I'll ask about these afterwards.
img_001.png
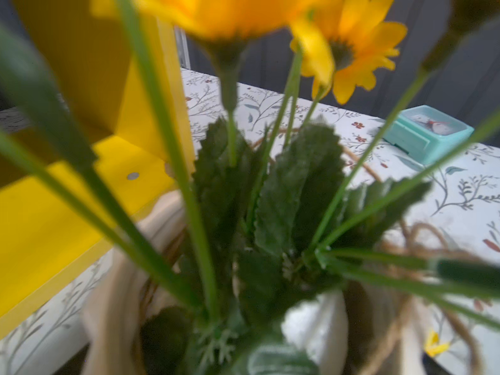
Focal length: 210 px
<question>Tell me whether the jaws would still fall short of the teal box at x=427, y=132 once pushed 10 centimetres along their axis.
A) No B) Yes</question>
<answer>B</answer>
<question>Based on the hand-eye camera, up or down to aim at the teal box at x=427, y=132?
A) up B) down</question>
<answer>A</answer>
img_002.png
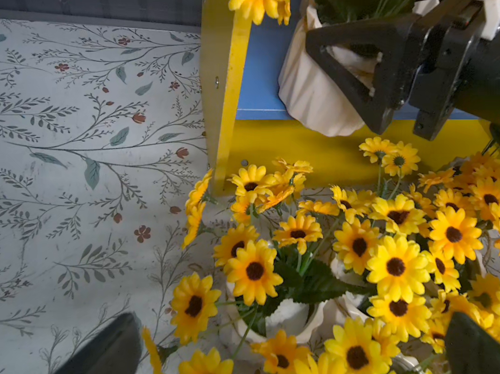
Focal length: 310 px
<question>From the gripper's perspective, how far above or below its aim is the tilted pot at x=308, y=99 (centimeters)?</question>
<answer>up: 0.6 centimetres</answer>
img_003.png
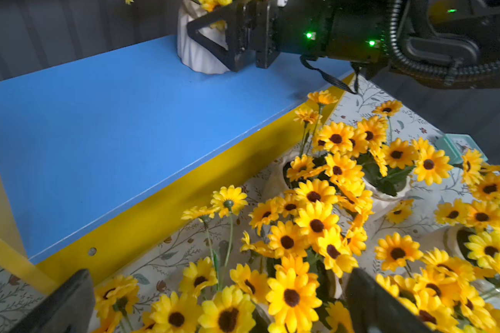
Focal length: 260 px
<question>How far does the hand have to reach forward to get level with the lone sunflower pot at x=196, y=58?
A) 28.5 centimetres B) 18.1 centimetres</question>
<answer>A</answer>
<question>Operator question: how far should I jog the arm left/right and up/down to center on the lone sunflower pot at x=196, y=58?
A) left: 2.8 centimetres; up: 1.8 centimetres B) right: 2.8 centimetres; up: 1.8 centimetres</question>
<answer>A</answer>
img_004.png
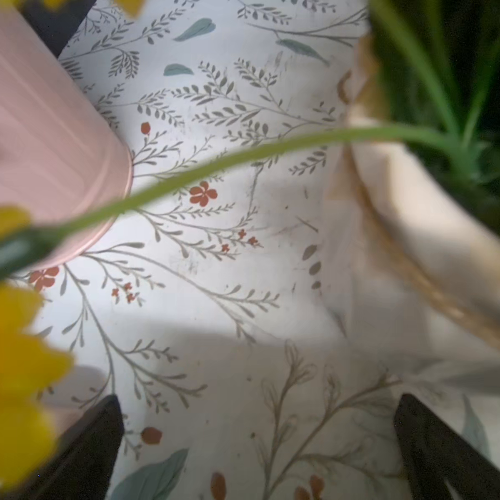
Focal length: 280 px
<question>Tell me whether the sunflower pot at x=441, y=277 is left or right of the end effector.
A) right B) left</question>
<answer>A</answer>
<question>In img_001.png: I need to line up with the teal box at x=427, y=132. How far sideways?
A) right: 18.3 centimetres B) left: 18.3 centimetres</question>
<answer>A</answer>
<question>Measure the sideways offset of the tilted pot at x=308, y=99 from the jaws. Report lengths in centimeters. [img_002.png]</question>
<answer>right: 1.5 centimetres</answer>
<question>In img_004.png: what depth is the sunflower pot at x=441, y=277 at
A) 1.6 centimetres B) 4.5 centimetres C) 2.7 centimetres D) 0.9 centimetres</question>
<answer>B</answer>
